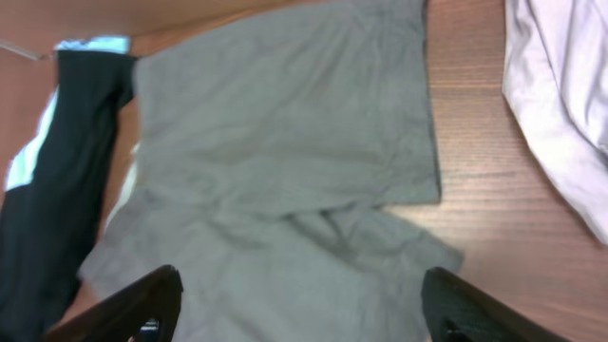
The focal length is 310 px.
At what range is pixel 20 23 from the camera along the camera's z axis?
2.075 ft

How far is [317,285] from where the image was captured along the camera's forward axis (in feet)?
1.213

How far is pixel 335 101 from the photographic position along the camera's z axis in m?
0.405

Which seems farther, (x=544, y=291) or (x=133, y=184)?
(x=133, y=184)

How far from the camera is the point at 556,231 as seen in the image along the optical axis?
281 mm

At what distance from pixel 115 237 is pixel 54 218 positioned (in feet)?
0.459

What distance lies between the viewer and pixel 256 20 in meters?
0.495

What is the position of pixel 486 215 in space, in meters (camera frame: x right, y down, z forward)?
(0.186, 0.046, 0.307)

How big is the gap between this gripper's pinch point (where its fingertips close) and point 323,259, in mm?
289

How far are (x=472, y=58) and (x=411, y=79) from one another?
6.6cm

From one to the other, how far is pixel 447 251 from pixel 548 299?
0.089 m

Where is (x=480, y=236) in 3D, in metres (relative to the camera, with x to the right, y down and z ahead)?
(0.179, 0.066, 0.306)

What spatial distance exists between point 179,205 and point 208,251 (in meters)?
0.095

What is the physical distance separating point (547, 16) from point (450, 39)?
3.75 inches

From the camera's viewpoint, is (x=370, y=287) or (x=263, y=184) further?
(x=263, y=184)

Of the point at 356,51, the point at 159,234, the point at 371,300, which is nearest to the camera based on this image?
the point at 371,300

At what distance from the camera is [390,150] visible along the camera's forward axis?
0.362 m

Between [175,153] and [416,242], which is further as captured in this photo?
[175,153]

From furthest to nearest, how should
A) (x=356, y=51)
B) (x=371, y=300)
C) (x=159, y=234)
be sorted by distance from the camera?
1. (x=159, y=234)
2. (x=356, y=51)
3. (x=371, y=300)

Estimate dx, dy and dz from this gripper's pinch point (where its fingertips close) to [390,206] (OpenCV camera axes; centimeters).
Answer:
(10.2, 0.7, 25.5)

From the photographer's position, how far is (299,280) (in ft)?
1.250

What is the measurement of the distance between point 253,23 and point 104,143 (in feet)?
1.206

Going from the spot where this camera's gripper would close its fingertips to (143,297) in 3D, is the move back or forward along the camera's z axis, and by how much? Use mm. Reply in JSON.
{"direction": "back", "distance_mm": 21}

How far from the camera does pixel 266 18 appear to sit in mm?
486

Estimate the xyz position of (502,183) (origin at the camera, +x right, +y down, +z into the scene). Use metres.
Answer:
(0.201, 0.014, 0.306)

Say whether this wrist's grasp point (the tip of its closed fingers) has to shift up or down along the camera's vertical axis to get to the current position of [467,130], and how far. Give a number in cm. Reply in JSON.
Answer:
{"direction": "up", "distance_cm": 7.7}

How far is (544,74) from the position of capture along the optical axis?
278mm
